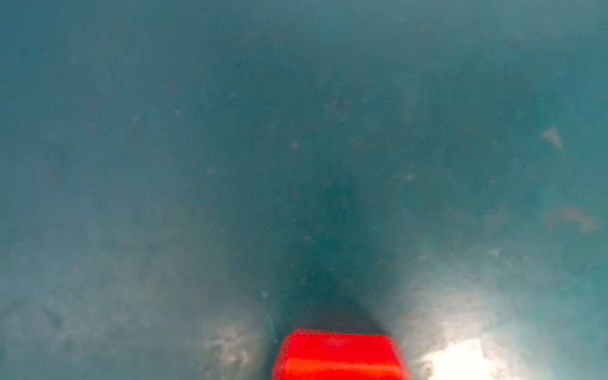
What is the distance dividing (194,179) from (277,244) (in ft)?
0.099

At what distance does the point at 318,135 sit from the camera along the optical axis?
9.2cm

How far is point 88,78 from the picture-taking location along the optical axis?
9.9 cm

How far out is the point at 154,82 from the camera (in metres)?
0.097

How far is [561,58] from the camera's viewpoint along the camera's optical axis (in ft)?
0.280

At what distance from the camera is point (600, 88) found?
8.4 cm

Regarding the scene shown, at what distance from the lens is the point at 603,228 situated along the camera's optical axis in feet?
0.275

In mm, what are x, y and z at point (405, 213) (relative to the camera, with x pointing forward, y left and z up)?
(90, -30, -7)

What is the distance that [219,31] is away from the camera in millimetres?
95

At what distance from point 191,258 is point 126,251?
0.020m

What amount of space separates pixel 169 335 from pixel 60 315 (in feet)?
0.111

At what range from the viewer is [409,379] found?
8.7cm

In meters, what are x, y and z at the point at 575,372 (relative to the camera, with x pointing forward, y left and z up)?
(0.084, -0.084, -0.053)

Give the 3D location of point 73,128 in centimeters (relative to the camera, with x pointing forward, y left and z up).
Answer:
(10.0, 6.6, 1.6)

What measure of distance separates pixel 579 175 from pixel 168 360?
0.134 m

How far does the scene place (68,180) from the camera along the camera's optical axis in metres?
0.100

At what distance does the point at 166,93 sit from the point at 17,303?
75 millimetres

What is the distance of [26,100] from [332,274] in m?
0.101
